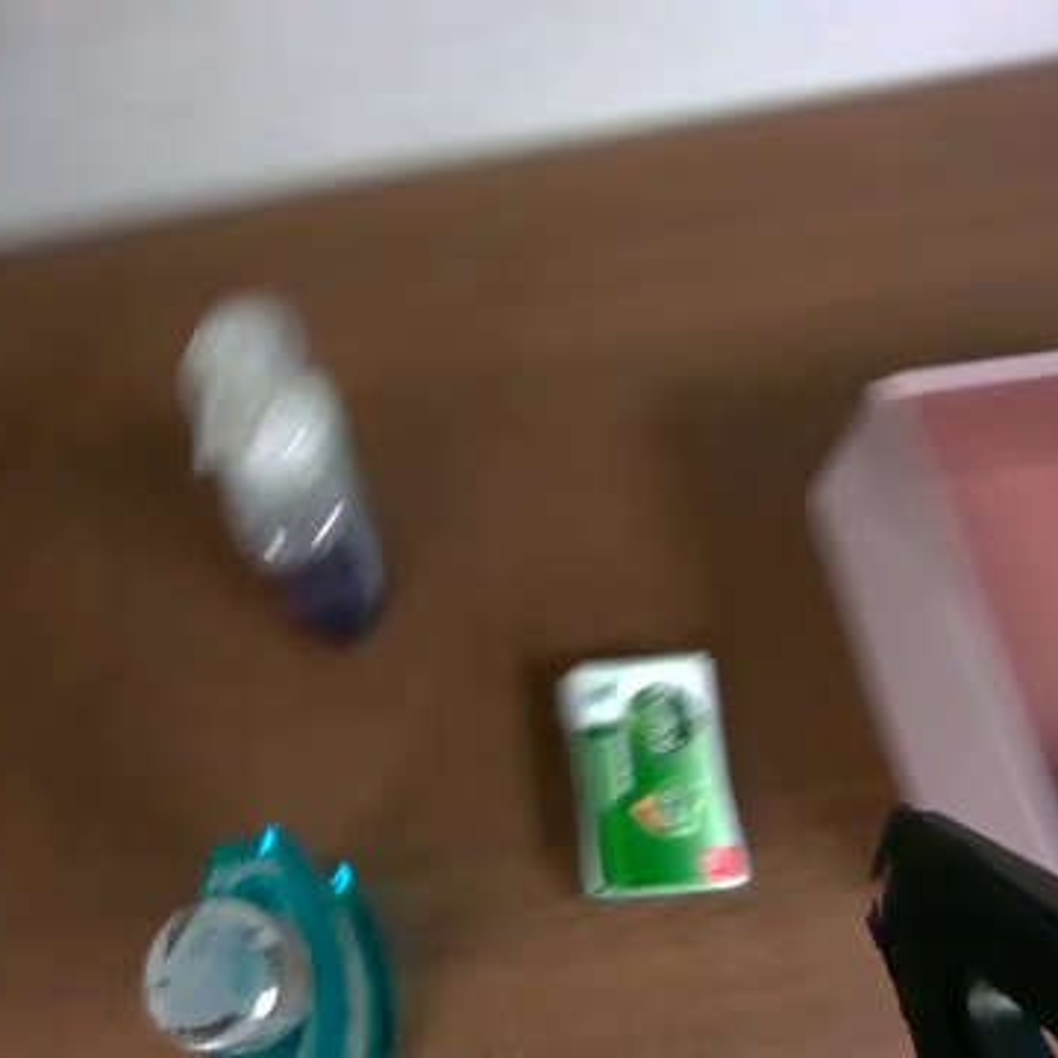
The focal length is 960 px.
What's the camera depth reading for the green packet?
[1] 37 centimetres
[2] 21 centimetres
[1] 37 centimetres
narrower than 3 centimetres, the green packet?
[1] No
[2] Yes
[1] No
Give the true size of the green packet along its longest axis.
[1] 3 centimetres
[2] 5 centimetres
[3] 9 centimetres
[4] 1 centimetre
[3] 9 centimetres
